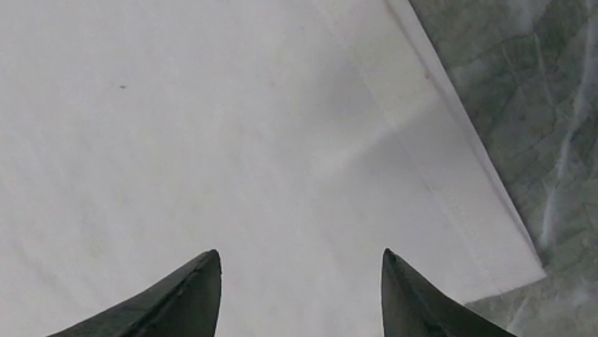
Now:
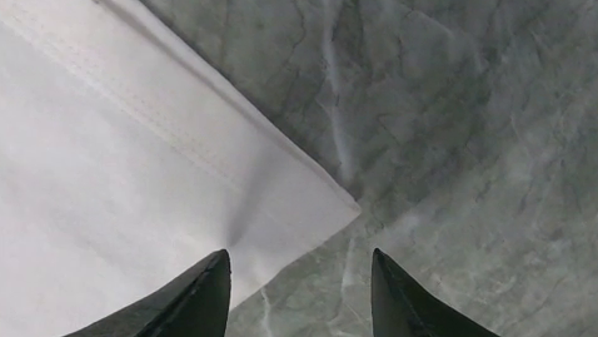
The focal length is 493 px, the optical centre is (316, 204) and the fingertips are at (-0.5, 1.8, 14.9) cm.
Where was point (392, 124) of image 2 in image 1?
[592, 213]
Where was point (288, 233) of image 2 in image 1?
[482, 276]
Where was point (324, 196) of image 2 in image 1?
[522, 253]
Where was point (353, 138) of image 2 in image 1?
[559, 215]
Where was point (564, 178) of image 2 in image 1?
out of view
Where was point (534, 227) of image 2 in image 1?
out of view
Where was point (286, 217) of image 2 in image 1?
[483, 262]
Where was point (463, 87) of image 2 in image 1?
out of view
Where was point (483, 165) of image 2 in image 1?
out of view
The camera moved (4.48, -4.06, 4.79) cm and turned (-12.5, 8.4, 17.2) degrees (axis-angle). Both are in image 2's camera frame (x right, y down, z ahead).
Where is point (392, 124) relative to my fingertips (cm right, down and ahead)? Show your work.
In image 1: (592, 213)
Lens distortion: small
Corrected for the turn = (592, 213) rotated by (12.5, -8.4, -17.2) degrees = (487, 39)
Parallax in x = 487 - 392 = 95 px
Pixels from centre = 487 - 316 = 171 px
Depth = (focal length * move right - pixels from centre * move ahead) / parallax = (493 * 4.48 - 171 * 4.79) / 95 = (2208.64 - 819.09) / 95 = 1389.55 / 95 = 14.6 cm
Right of the camera = (x - centre x) * depth / focal length = (392 - 316) * 14.6 / 493 = 2.3 cm
Down from the camera = (y - centre y) * depth / focal length = (124 - 204) * 14.6 / 493 = -2.4 cm
Offset = (right, down, depth) - fingertips = (2.3, -2.4, 14.6) - (-0.5, 1.8, 14.9) = (2.8, -4.2, -0.3) cm
Between the fingers? no
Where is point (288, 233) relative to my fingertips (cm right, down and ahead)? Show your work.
In image 1: (482, 276)
Lens distortion: small
Corrected for the turn = (482, 276) rotated by (12.5, -8.4, -17.2) degrees = (403, 129)
Parallax in x = 403 - 288 = 115 px
Pixels from centre = 403 - 316 = 87 px
Depth = (focal length * move right - pixels from centre * move ahead) / parallax = (493 * 4.48 - 87 * 4.79) / 115 = (2208.64 - 416.73) / 115 = 1791.91 / 115 = 15.6 cm
Right of the camera = (x - centre x) * depth / focal length = (288 - 316) * 15.6 / 493 = -0.9 cm
Down from the camera = (y - centre y) * depth / focal length = (233 - 204) * 15.6 / 493 = 0.9 cm
Offset = (right, down, depth) - fingertips = (-0.9, 0.9, 15.6) - (-0.5, 1.8, 14.9) = (-0.4, -0.9, 0.7) cm
Between the fingers? maybe
